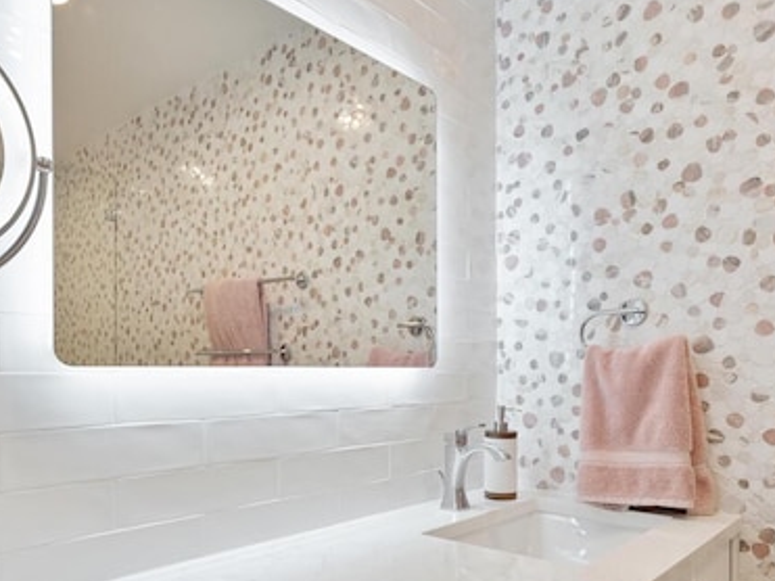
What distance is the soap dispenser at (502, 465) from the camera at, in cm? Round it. Roughly 155 cm.
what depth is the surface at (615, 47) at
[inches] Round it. Roughly 62 in.
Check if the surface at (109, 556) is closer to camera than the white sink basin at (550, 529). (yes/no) Yes.
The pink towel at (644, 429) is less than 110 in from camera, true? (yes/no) Yes.
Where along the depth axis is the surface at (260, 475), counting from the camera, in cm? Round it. Roughly 124 cm.
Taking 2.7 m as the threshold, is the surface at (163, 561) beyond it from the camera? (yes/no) No.
